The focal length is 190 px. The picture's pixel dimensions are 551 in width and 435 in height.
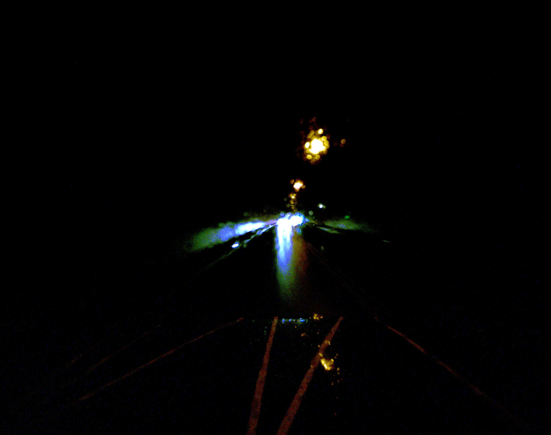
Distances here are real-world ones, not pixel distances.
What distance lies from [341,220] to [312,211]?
27038 millimetres

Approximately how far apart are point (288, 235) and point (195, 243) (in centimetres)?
1118

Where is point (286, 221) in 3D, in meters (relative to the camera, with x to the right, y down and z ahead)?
(2.24, 0.50, 43.01)

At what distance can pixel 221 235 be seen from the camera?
11636 mm

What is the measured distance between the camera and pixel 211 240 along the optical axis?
10031 mm

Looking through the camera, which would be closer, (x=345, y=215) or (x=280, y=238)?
(x=280, y=238)

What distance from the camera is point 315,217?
41.5m

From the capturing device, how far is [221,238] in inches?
454

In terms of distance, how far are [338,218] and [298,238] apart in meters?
9.42

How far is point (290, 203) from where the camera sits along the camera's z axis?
45.7 metres

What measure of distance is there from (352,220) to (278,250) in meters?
11.1

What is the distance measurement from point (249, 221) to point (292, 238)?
7.65 meters

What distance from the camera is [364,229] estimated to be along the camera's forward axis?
15552 millimetres

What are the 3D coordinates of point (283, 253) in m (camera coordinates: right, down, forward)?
(0.30, 1.61, 9.20)

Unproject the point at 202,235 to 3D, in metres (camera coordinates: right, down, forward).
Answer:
(-3.47, 0.75, 9.06)

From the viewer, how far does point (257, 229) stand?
2479 centimetres

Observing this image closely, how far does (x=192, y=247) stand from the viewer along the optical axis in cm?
775

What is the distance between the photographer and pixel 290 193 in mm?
26786

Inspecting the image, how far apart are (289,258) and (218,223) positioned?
550 cm
